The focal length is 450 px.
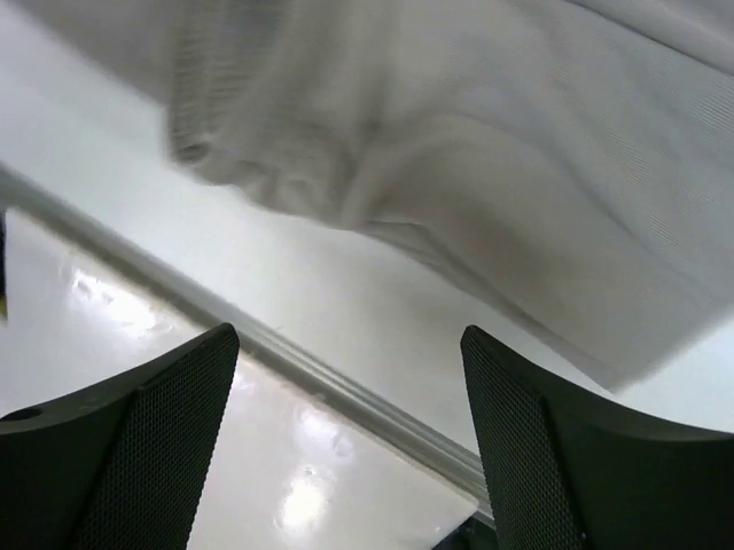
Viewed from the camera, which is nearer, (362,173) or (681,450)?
(681,450)

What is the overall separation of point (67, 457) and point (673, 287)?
238 mm

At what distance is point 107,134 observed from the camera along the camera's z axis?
10.85 inches

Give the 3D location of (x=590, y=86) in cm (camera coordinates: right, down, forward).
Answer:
(9.0, -8.0, 18.1)

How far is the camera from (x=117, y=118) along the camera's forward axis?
0.268 meters

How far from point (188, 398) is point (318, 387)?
20.9 cm

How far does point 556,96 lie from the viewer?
18.6 cm

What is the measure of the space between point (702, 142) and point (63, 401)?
0.229 meters

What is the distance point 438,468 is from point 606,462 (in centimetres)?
27.3

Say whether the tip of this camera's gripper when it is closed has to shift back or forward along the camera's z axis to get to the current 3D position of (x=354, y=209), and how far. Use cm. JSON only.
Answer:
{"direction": "forward", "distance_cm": 9.2}

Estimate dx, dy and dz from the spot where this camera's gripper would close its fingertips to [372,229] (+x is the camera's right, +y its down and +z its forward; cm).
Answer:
(0.9, -4.5, 9.5)

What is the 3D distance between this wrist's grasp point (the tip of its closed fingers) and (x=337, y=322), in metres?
0.135

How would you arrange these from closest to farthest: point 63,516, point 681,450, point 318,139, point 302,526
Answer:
1. point 681,450
2. point 63,516
3. point 318,139
4. point 302,526

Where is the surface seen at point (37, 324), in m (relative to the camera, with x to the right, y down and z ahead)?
(-0.281, 0.037, 0.378)

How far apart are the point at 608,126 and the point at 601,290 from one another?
0.259ft

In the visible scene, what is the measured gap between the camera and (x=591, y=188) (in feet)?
0.652

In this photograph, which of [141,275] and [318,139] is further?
[141,275]

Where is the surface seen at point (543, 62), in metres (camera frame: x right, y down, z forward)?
(0.072, -0.090, 0.182)

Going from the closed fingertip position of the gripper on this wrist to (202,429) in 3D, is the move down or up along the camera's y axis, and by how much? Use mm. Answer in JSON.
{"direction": "down", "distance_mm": 22}

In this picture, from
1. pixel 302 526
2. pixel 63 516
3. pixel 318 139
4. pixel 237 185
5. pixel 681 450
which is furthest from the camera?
pixel 302 526

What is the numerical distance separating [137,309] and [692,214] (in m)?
0.342

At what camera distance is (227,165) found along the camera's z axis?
25.6cm

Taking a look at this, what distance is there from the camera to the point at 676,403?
0.235 meters

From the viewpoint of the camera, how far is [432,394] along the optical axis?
0.936ft

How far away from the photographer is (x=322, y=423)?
0.317 m

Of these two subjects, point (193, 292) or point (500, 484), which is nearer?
point (500, 484)

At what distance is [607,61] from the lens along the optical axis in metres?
0.176
